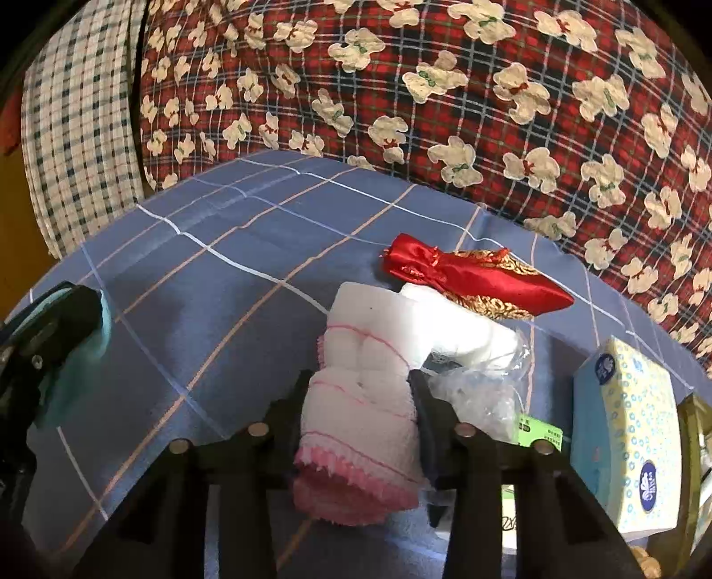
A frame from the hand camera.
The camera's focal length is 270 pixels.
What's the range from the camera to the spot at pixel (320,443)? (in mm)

Roughly 75 millimeters.

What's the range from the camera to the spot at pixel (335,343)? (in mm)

Roughly 119 millimeters.

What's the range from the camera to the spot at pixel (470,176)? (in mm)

Roughly 301 millimeters.

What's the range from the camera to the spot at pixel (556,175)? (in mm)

Roughly 238 millimeters.

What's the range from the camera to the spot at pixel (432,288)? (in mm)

Roughly 160 millimeters.

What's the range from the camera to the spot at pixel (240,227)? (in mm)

Roughly 225 millimeters.

